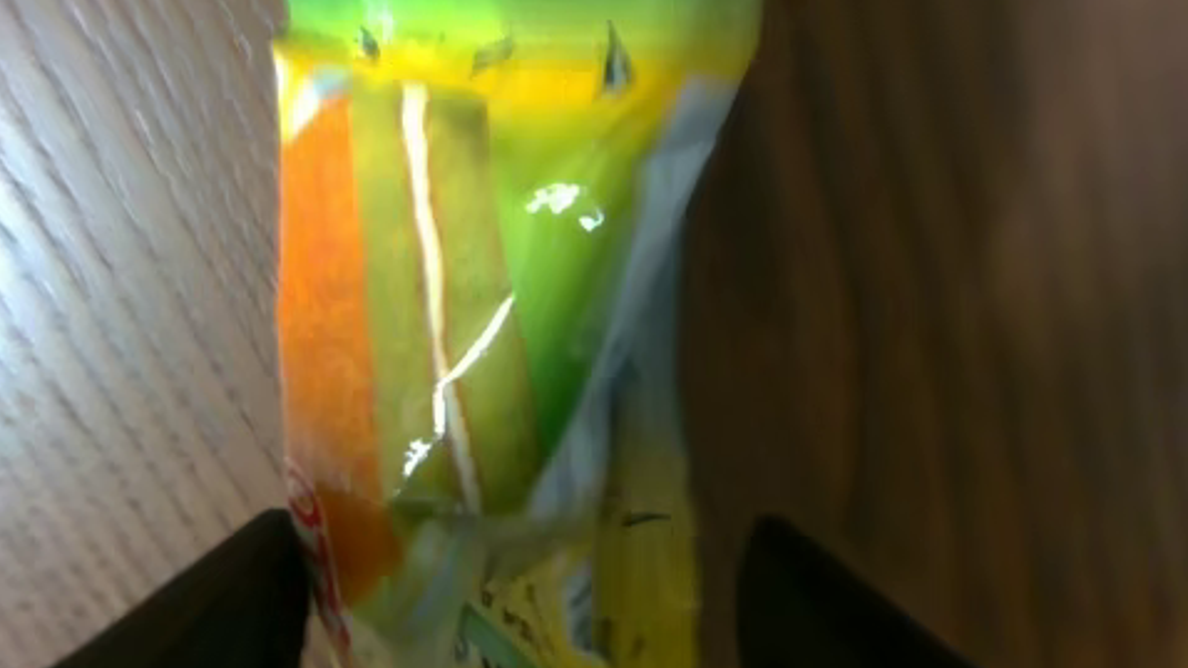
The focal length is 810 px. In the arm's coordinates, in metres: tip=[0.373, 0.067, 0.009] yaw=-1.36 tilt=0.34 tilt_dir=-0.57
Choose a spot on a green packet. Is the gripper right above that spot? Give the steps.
Green packet: pixel (508, 65)
Spot straight below the gripper: (474, 469)
Error right in the picture: about -0.003 m
Error up in the picture: about 0.056 m
Picture right, in the arm's axes = (cos(yaw), sin(yaw)) = (cos(-1.36), sin(-1.36)) = (0.209, -0.978)
Picture up, in the arm's axes = (-sin(yaw), cos(yaw)) = (0.978, 0.209)
Move = error right * picture right + error up * picture up = -0.003 * (0.209, -0.978) + 0.056 * (0.978, 0.209) = (0.054, 0.015) m
Target = tip + move = (0.373, 0.067) + (0.054, 0.015) = (0.427, 0.082) m
Length of the move = sqrt(0.054^2 + 0.015^2) = 0.056 m
Lined up (within 0.02 m)? 0.056 >= 0.02, so no
